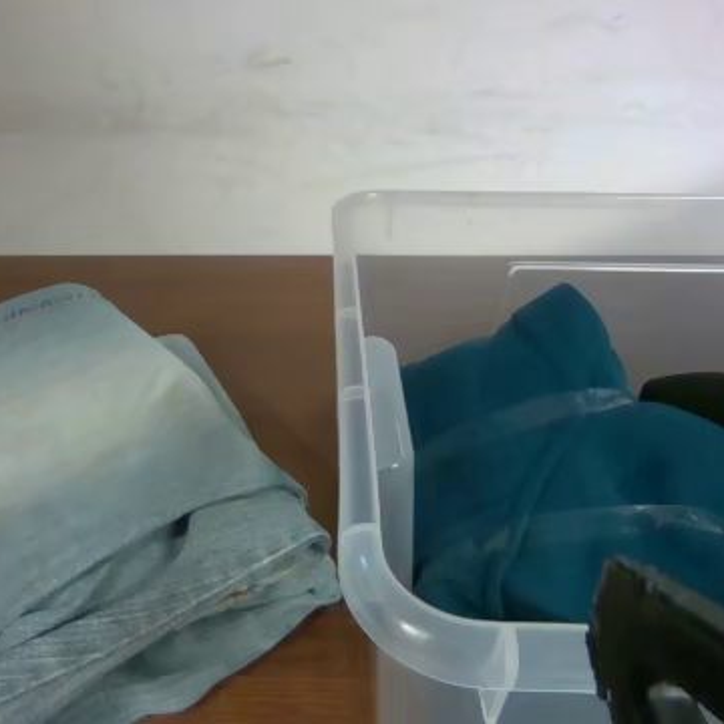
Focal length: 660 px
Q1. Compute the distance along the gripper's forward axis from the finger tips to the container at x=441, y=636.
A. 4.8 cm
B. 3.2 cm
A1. B

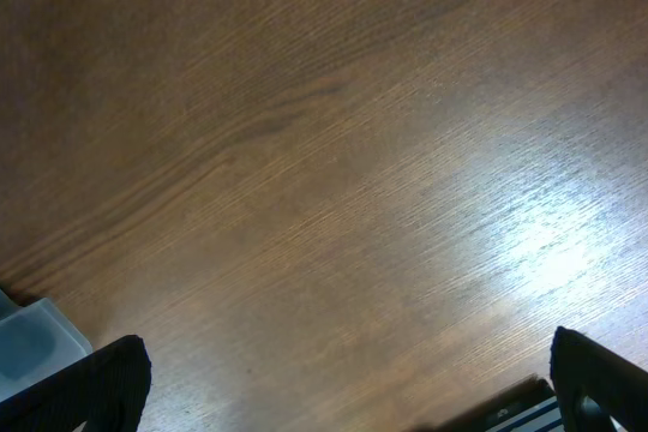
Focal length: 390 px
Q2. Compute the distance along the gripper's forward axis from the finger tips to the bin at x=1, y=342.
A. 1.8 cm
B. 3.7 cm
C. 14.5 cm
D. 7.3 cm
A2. C

